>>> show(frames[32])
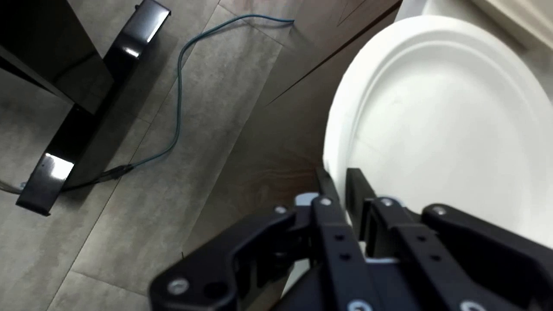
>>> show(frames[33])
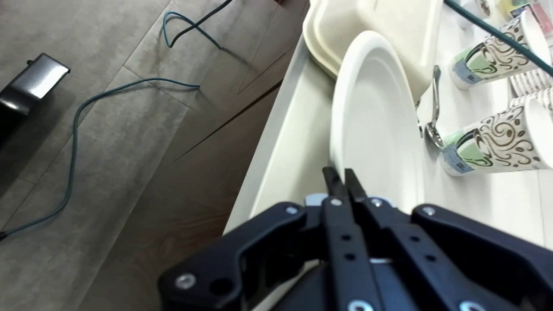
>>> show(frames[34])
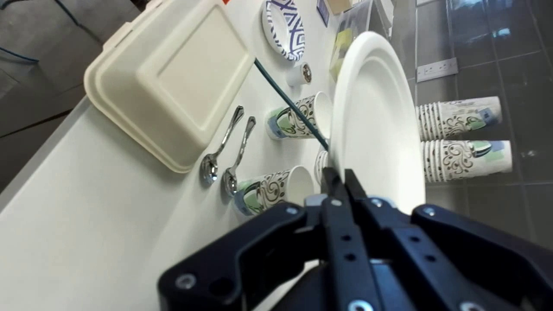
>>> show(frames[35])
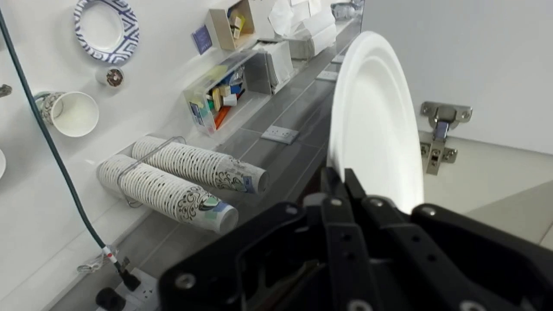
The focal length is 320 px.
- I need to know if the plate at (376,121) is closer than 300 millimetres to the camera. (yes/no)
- Yes.
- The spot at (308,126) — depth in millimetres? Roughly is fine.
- It's about 1066 millimetres away.
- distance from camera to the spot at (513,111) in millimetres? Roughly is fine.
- Roughly 380 millimetres.
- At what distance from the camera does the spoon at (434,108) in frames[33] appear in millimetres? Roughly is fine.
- About 455 millimetres from the camera.
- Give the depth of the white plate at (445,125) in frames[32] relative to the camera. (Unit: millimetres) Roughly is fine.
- The white plate at (445,125) in frames[32] sits about 210 millimetres away.
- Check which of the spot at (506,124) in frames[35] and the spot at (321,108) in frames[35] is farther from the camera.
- The spot at (321,108) in frames[35], I'd say.
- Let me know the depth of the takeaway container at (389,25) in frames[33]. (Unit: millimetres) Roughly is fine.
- 282 millimetres.
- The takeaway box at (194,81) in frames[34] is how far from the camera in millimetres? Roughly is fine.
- 352 millimetres or so.
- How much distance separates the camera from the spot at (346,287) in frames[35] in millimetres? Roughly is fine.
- Approximately 74 millimetres.
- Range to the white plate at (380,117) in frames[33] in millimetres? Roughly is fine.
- The camera is 246 millimetres from the white plate at (380,117) in frames[33].
